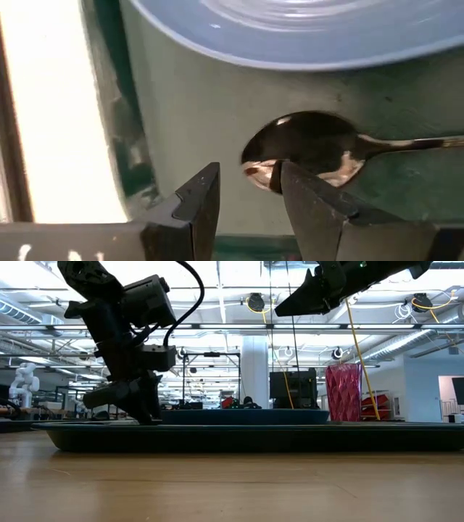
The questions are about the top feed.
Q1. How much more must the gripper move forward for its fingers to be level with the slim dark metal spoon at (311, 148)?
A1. 1.2 cm

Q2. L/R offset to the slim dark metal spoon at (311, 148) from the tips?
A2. Right by 2.9 cm

